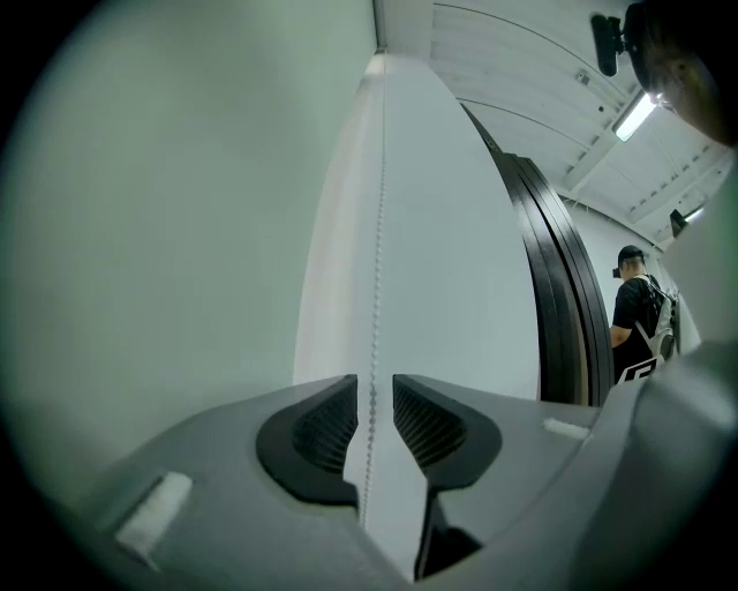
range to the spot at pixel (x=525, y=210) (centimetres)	19.8
